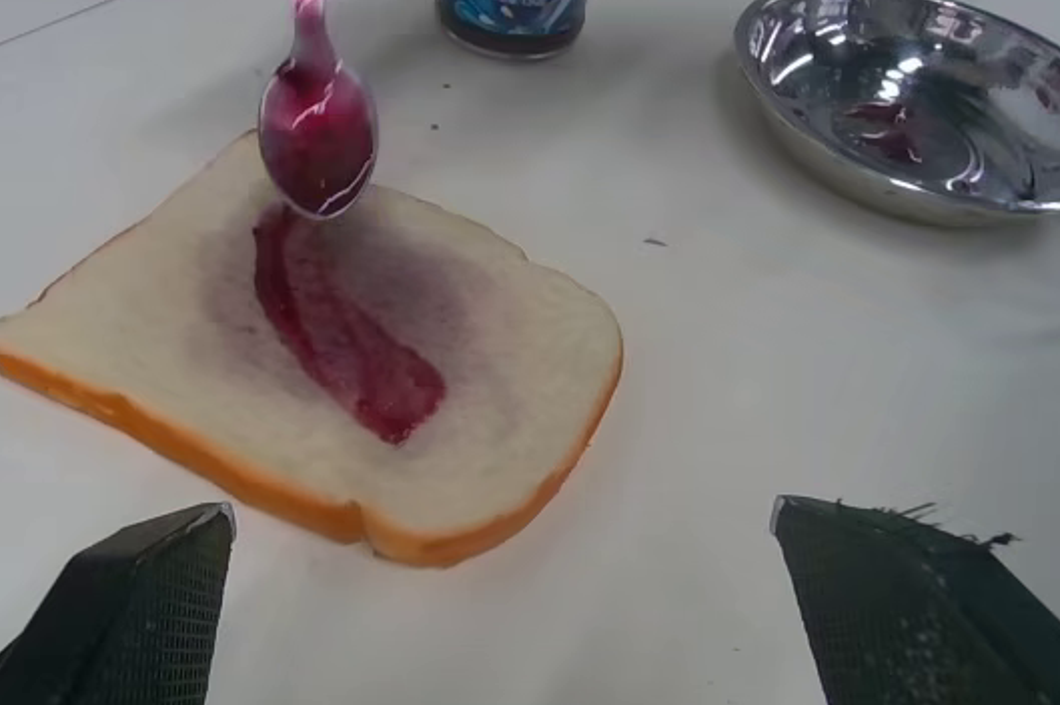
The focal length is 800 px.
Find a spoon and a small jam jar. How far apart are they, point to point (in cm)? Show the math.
Spoon: at (317, 121), depth ~ 17.5 cm
Small jam jar: at (515, 7), depth ~ 28.0 cm
Difference across the image ~ 10.2 cm
Depth difference = 28.0 - 17.5 = 10.5 cm
Total distance = sqrt(difference across the image**2 + depth difference**2) = sqrt(10.2**2 + 10.5**2) = 14.6 cm
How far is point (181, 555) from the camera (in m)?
0.085
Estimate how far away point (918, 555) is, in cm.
7.5
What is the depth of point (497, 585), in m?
0.175
